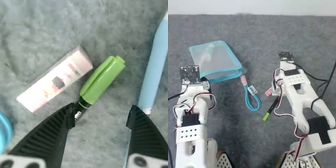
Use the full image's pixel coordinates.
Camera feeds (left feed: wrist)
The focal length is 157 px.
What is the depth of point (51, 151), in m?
0.085
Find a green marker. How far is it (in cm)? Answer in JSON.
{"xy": [101, 80], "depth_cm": 11.6}
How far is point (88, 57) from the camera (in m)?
0.120
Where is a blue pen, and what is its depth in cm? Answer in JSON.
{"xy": [155, 63], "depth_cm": 11.4}
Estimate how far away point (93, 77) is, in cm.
11.8
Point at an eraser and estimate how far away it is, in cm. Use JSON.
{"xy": [55, 84], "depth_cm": 11.7}
